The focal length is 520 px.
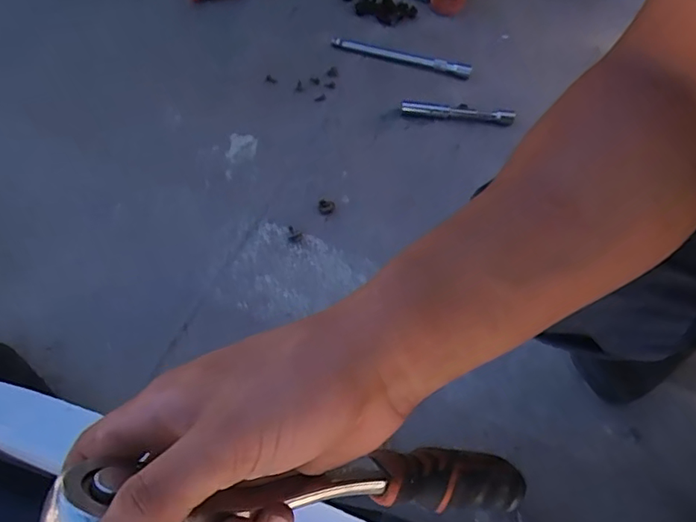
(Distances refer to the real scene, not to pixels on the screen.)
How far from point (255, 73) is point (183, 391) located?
74.5 centimetres

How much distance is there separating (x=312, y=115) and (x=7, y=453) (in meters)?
0.598

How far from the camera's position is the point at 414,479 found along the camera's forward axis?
0.258 metres

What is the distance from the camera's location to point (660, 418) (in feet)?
1.944

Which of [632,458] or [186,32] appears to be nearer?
[632,458]

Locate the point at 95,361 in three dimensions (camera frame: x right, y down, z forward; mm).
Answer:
(-292, 116, 605)

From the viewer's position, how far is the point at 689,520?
564 millimetres

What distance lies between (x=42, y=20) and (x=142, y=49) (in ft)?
0.475

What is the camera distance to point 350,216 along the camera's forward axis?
729 mm

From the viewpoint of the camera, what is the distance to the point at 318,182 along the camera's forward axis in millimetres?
758

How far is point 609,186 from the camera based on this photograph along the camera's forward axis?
240 mm

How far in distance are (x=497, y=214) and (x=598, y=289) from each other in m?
0.065

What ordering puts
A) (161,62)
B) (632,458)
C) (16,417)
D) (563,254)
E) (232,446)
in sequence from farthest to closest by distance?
1. (161,62)
2. (632,458)
3. (16,417)
4. (563,254)
5. (232,446)

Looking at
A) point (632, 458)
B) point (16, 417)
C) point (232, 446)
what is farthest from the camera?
point (632, 458)

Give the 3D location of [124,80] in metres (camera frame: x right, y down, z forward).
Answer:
(-0.357, -0.290, 0.838)

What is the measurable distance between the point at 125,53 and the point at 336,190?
414 millimetres

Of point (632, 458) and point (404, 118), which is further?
point (404, 118)

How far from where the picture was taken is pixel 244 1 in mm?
927

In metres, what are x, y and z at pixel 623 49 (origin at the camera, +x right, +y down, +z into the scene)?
(0.146, -0.112, 0.273)

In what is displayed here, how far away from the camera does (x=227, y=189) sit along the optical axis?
2.403ft

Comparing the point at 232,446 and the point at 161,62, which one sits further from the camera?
the point at 161,62

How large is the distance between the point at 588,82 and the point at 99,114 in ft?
2.572

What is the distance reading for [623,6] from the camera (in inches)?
40.56
